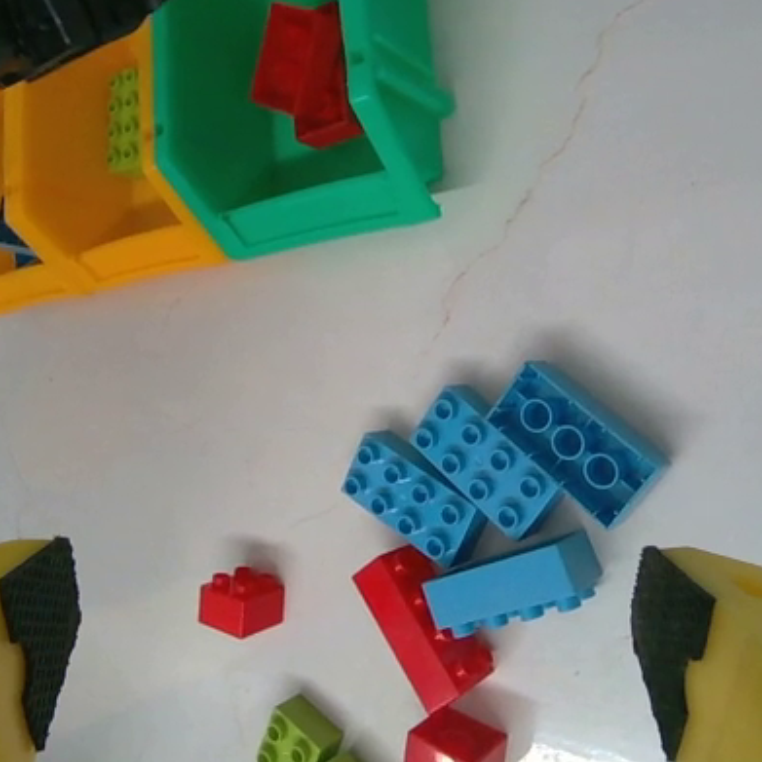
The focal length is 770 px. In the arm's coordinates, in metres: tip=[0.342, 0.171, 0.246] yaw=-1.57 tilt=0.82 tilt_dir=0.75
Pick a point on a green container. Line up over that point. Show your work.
Green container: pixel (242, 209)
Spot straight below the gripper: (720, 450)
Error right in the image ≈ -0.199 m
Error up in the image ≈ 0.106 m
Image right, in the arm's axes = (cos(yaw), sin(yaw)) = (cos(-1.57), sin(-1.57)) = (0.001, -1.000)
Image up, in the arm's axes = (-sin(yaw), cos(yaw)) = (1.000, 0.001)
Move = error right × image right + error up × image up = -0.199 × (0.001, -1.000) + 0.106 × (1.000, 0.001) = (0.106, 0.199) m
Goal = tip + move = (0.342, 0.171) + (0.106, 0.199) = (0.448, 0.370) m
Length of the move = √(0.106² + 0.199²) = 0.225 m
Lined up to begin with (within 0.02 m)? 0.225 ≥ 0.02, so no
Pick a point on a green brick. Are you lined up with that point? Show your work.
Green brick: pixel (299, 739)
Spot straight below the gripper: (720, 450)
Error right in the image ≈ -0.186 m
Error up in the image ≈ -0.147 m
Image right, in the arm's axes = (cos(yaw), sin(yaw)) = (cos(-1.57), sin(-1.57)) = (0.001, -1.000)
Image up, in the arm's axes = (-sin(yaw), cos(yaw)) = (1.000, 0.001)
Move = error right × image right + error up × image up = -0.186 × (0.001, -1.000) + (-0.147) × (1.000, 0.001) = (-0.147, 0.186) m
Goal = tip + move = (0.342, 0.171) + (-0.147, 0.186) = (0.195, 0.357) m
Length of the move = √((-0.147)² + 0.186²) = 0.237 m
Lined up (within 0.02 m)? 0.237 ≥ 0.02, so no
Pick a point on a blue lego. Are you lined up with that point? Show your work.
Blue lego: pixel (568, 431)
Spot straight below the gripper: (720, 450)
Error right in the image ≈ -0.053 m
Error up in the image ≈ 0.006 m
Image right, in the arm's axes = (cos(yaw), sin(yaw)) = (cos(-1.57), sin(-1.57)) = (0.001, -1.000)
Image up, in the arm's axes = (-sin(yaw), cos(yaw)) = (1.000, 0.001)
Move = error right × image right + error up × image up = -0.053 × (0.001, -1.000) + 0.006 × (1.000, 0.001) = (0.006, 0.053) m
Goal = tip + move = (0.342, 0.171) + (0.006, 0.053) = (0.348, 0.224) m
Length of the move = √(0.006² + 0.053²) = 0.053 m
Lined up (within 0.02 m)? 0.053 ≥ 0.02, so no
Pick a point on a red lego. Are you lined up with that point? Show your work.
Red lego: pixel (441, 665)
Spot straight below the gripper: (720, 450)
Error right in the image ≈ -0.102 m
Error up in the image ≈ -0.090 m
Image right, in the arm's axes = (cos(yaw), sin(yaw)) = (cos(-1.57), sin(-1.57)) = (0.001, -1.000)
Image up, in the arm's axes = (-sin(yaw), cos(yaw)) = (1.000, 0.001)
Move = error right × image right + error up × image up = -0.102 × (0.001, -1.000) + (-0.090) × (1.000, 0.001) = (-0.090, 0.102) m
Goal = tip + move = (0.342, 0.171) + (-0.090, 0.102) = (0.252, 0.273) m
Length of the move = √((-0.090)² + 0.102²) = 0.136 m
Lined up (within 0.02 m)? 0.136 ≥ 0.02, so no
